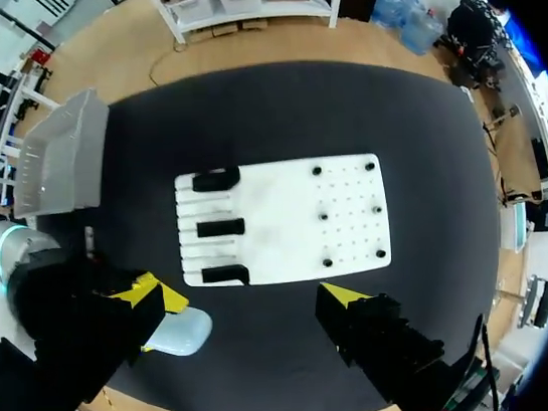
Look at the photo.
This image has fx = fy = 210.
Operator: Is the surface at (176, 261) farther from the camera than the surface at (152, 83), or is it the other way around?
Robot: The surface at (152, 83)
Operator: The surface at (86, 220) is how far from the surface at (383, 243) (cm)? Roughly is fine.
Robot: 52 cm
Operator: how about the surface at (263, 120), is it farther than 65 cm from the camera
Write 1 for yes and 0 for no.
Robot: 0
